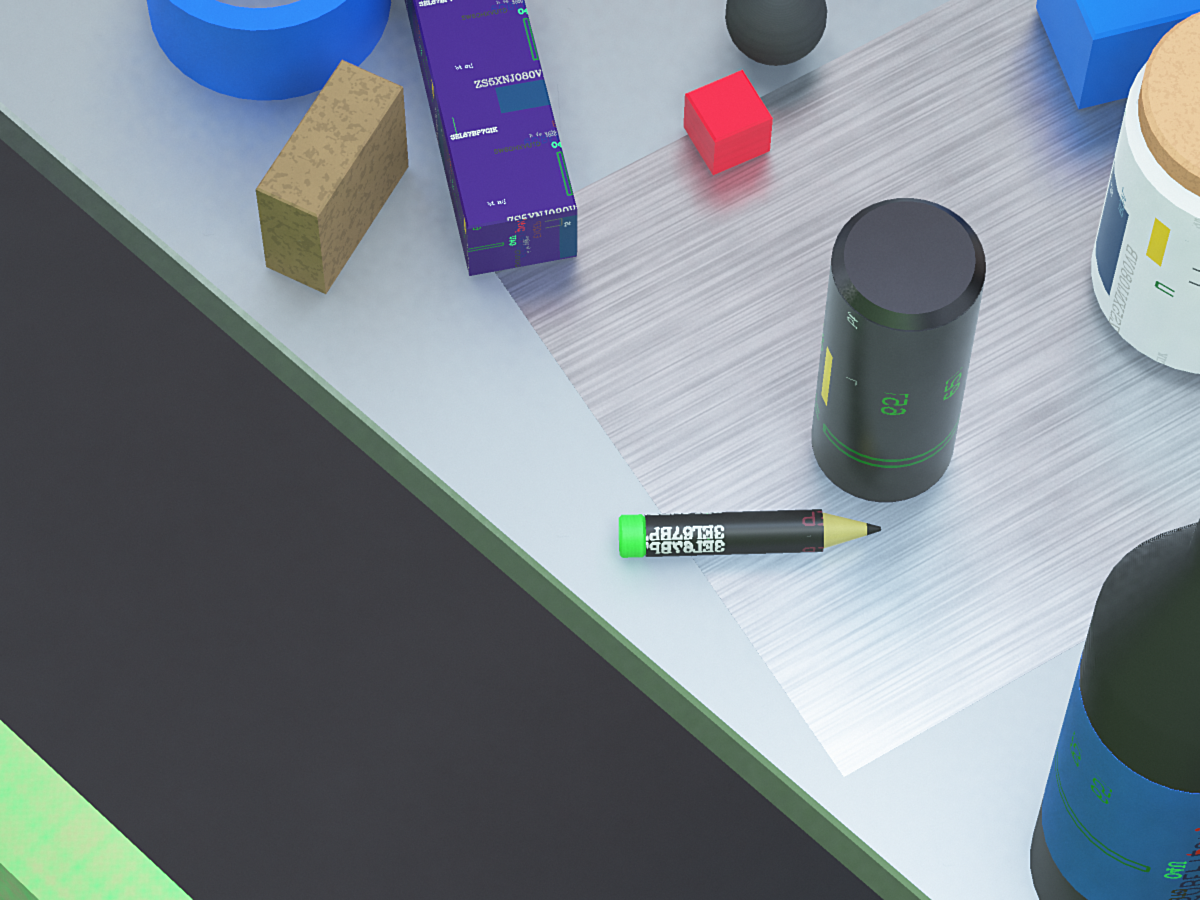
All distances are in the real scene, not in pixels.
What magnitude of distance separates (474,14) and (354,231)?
9.8cm

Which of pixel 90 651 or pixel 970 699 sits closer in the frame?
pixel 970 699

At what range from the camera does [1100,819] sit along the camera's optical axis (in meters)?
1.241

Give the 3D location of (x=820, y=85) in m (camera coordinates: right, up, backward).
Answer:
(0.086, 0.143, -1.499)

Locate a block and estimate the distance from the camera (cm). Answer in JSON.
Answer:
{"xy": [727, 122], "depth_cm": 146.1}

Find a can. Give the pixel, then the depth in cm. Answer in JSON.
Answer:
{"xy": [896, 348], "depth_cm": 130.8}

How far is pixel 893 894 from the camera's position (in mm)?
1356

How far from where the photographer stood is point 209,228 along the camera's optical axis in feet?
4.812

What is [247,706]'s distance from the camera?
2.352 meters

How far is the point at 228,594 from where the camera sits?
2.388 meters

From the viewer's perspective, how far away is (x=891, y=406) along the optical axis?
1.343 metres

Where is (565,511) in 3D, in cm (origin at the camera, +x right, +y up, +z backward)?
(-1.3, -2.3, -140.9)

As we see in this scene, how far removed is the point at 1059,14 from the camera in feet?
4.875

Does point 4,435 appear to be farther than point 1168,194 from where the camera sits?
Yes

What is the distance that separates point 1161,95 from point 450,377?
287 millimetres

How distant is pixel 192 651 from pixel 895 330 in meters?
1.141

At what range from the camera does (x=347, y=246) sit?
4.761 ft

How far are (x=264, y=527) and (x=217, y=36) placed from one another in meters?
0.975

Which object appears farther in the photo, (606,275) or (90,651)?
(90,651)
